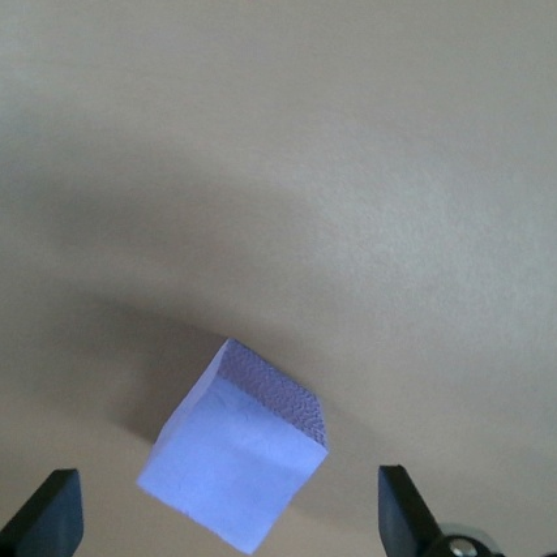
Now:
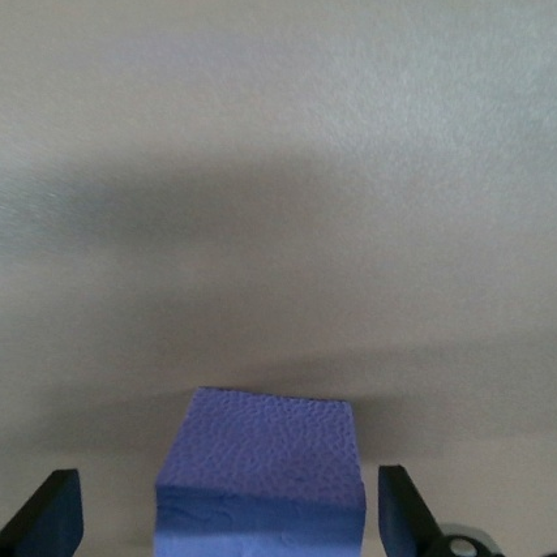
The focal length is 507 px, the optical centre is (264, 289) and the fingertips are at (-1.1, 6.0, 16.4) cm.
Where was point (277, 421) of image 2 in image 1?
[277, 387]
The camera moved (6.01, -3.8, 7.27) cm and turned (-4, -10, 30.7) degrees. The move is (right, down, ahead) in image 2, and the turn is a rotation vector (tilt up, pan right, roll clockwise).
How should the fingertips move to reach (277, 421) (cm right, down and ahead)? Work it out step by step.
Same point in image 1: (277, 387)
Lens distortion: small
Without the rotation = (277, 387) rotated by (4, 10, -30.7) degrees = (402, 310)
Disparity in x = 402 − 277 = 125 px
Pixels from centre = 402 − 264 = 138 px
Depth = (focal length × move right − pixels from centre × move ahead) / disparity = (507 × 6.01 − 138 × 7.27) / 125 = (3047.07 − 1003.26) / 125 = 2043.81 / 125 = 16.4 cm
Right of the camera = (x − centre x) × depth / focal length = (277 − 264) × 16.4 / 507 = 0.4 cm
Down from the camera = (y − centre y) × depth / focal length = (421 − 289) × 16.4 / 507 = 4.3 cm
Offset = (right, down, depth) − fingertips = (0.4, 4.3, 16.4) − (-1.1, 6.0, 16.4) = (1.5, -1.7, 0.0) cm
Would closing now pinch that exact spot? maybe
